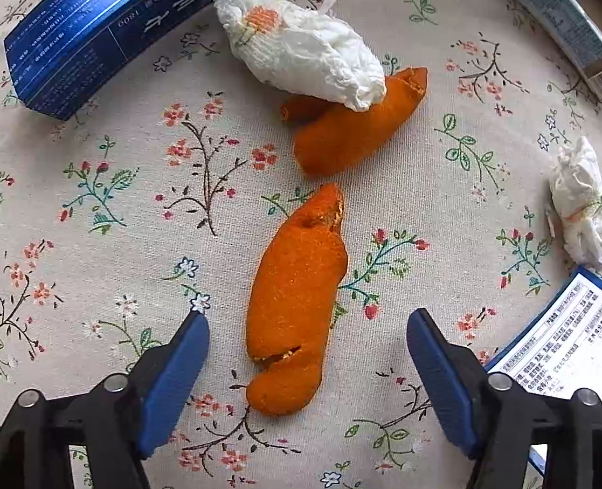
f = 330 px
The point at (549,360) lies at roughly 4.1 in from the camera.
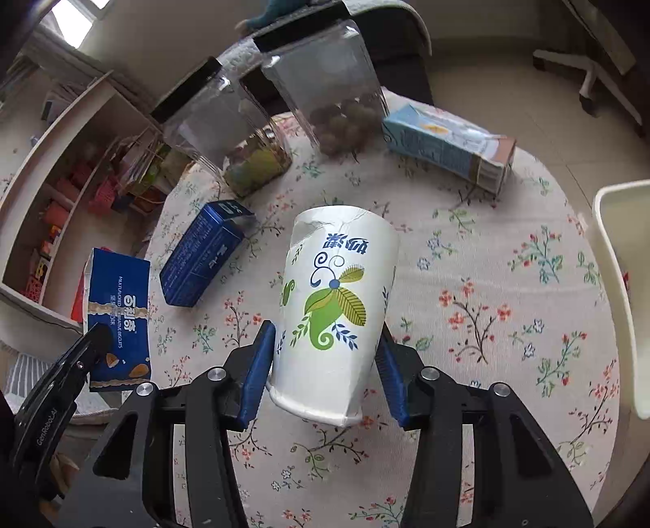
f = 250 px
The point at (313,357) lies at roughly 3.1 in from the camera.
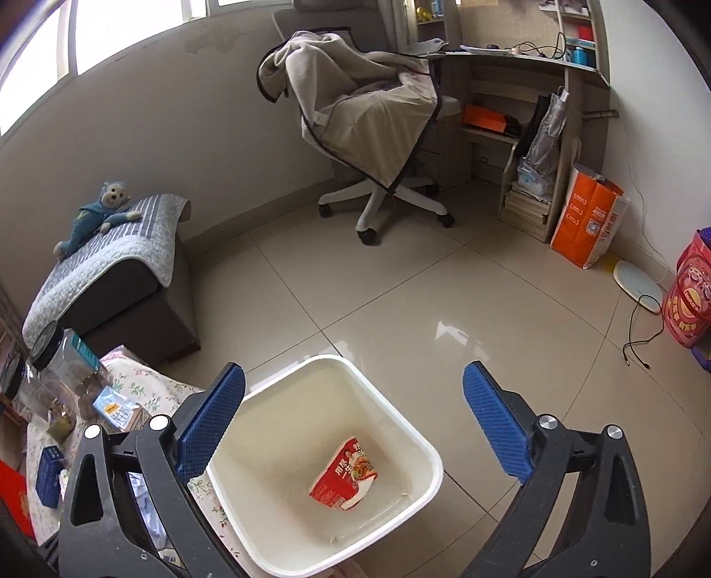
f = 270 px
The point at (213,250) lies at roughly 44.5 in from the camera.
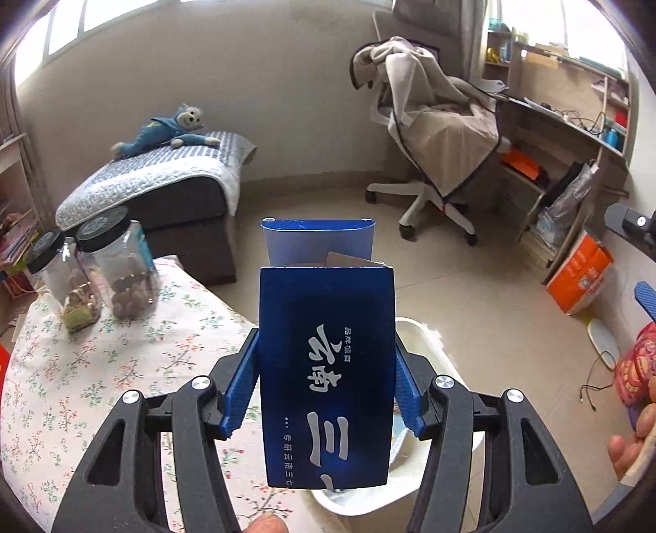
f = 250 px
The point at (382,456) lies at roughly 3.4 in from the camera.
